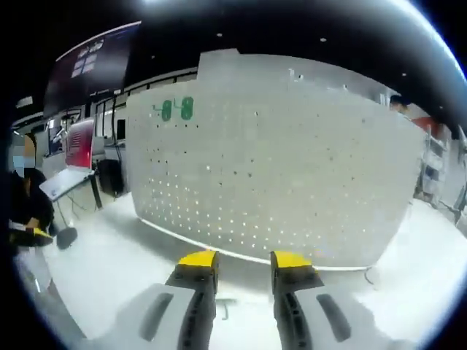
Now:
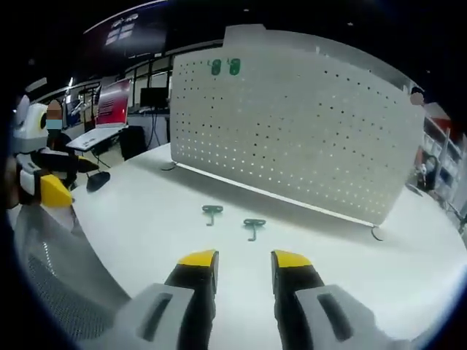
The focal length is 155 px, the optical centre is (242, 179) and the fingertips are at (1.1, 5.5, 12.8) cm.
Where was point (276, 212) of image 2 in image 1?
[254, 278]
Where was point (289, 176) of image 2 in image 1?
[266, 229]
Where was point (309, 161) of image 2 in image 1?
[288, 209]
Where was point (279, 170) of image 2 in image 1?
[252, 225]
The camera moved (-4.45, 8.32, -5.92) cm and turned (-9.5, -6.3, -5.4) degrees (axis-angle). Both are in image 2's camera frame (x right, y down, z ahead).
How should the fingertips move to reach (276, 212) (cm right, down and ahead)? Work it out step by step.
Same point in image 1: (254, 278)
Lens distortion: too large to triangulate
Depth: about 35.6 cm
Right of the camera: about 8.1 cm
Down from the camera: about 8.0 cm
From the fingertips = (right, down, depth) - fingertips = (8.1, 8.0, 35.6) - (1.1, 5.5, 12.8) = (7.0, 2.5, 22.8) cm
Between the fingers? no
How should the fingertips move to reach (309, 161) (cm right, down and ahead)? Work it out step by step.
Same point in image 1: (288, 209)
Lens distortion: too large to triangulate
Depth: about 33.3 cm
Right of the camera: about 15.3 cm
Down from the camera: about -4.1 cm
From the fingertips = (right, down, depth) - fingertips = (15.3, -4.1, 33.3) - (1.1, 5.5, 12.8) = (14.2, -9.6, 20.5) cm
Between the fingers? no
